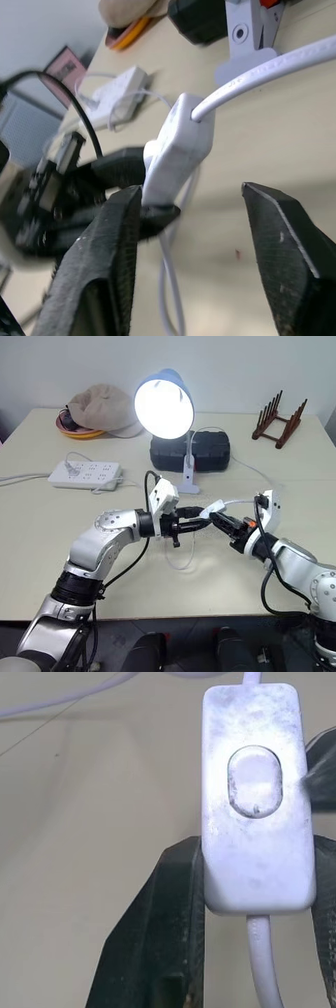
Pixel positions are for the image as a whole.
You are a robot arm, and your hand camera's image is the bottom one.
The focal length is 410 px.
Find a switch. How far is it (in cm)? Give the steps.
Position in the image: (259, 795)
Endpoints: (227, 781), (281, 781)
Size in the image = 281 - 227 = 54 px
Real size ~ 1.2 cm
Distance = focal length * real size / size in the image = 410 * 1.2 / 54 = 9.1 cm
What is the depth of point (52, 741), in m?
0.330
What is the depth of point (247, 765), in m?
0.096
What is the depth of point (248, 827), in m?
0.091
